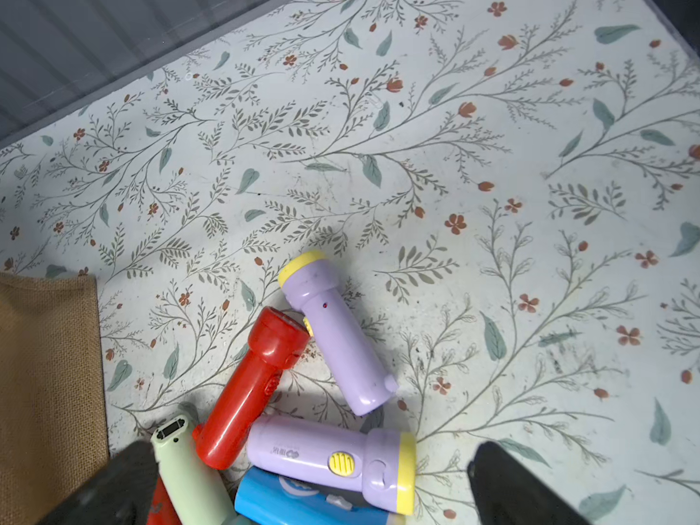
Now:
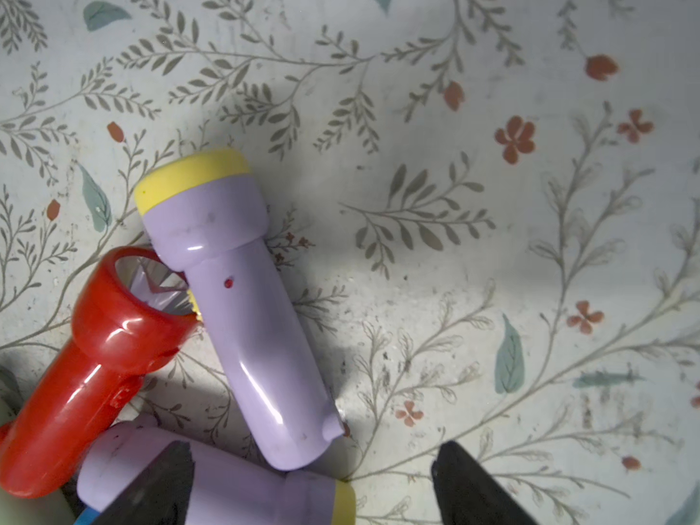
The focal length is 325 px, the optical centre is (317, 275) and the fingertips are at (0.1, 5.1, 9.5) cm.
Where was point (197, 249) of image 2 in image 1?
[307, 294]
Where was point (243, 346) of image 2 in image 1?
[335, 339]
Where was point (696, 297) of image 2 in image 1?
[587, 278]
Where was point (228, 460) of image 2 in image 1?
[332, 427]
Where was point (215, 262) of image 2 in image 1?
[317, 297]
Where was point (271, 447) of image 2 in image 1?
[356, 394]
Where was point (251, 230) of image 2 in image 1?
[333, 282]
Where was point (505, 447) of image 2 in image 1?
[511, 398]
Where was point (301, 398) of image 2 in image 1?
[369, 365]
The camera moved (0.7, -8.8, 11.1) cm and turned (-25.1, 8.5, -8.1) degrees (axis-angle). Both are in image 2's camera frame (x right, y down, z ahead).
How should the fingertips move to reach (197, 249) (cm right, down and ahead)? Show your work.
In image 1: (307, 294)
Lens distortion: small
With the camera's turn undone = (307, 294) rotated by (25.1, -8.5, 8.1) degrees = (263, 139)
Parallax in y = 139 - 249 = -110 px
Pixels from centre = 139 - 275 = -136 px
Depth = (focal length * move down - pixels from centre * move ahead) / parallax = (325 * (-8.8) - (-136) * 11.1) / (-110) = (-2860 - (-1509.6)) / (-110) = -1350.4 / (-110) = 12.3 cm
Right of the camera = (x - centre x) * depth / focal length = (197 - 317) * 12.3 / 325 = -4.5 cm
Down from the camera = (y - centre y) * depth / focal length = (249 - 275) * 12.3 / 325 = -1.0 cm
From the fingertips = (right, down, depth) - fingertips = (-4.5, -1.0, 12.3) - (0.1, 5.1, 9.5) = (-4.6, -6.1, 2.8) cm
Between the fingers? no
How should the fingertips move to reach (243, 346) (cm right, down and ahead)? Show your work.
In image 1: (335, 339)
Lens distortion: small
With the camera's turn undone = (335, 339) rotated by (25.1, -8.5, 8.1) degrees = (287, 193)
Parallax in y = 193 - 346 = -153 px
Pixels from centre = 193 - 275 = -82 px
Depth = (focal length * move down - pixels from centre * move ahead) / parallax = (325 * (-8.8) - (-82) * 11.1) / (-153) = (-2860 - (-910.2)) / (-153) = -1949.8 / (-153) = 12.7 cm
Right of the camera ~ -2.9 cm
Down from the camera ~ 2.6 cm
From the fingertips = (right, down, depth) - fingertips = (-2.9, 2.6, 12.7) - (0.1, 5.1, 9.5) = (-3.0, -2.5, 3.2) cm
Between the fingers? no
